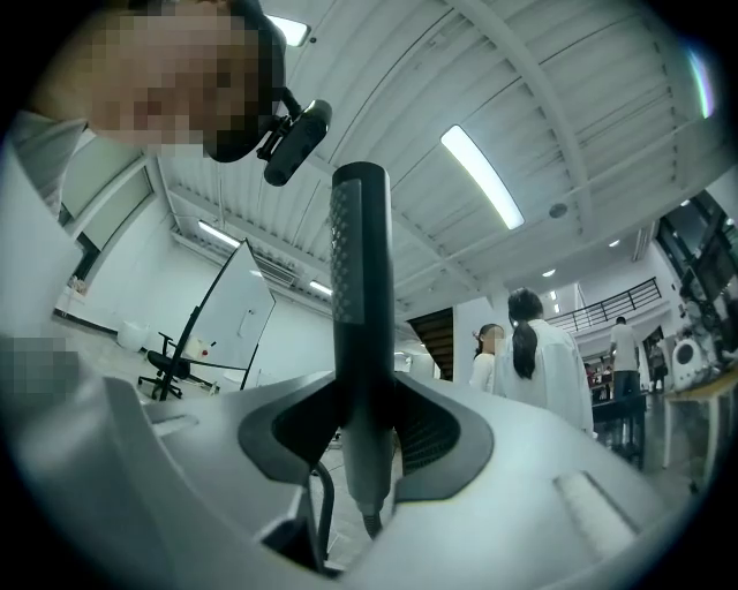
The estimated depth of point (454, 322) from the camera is 2.89 m.
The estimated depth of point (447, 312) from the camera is 3.53 m.
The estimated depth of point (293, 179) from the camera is 1.79 m.
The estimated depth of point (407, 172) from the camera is 1.53 m.
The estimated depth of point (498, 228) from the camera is 1.79 m.
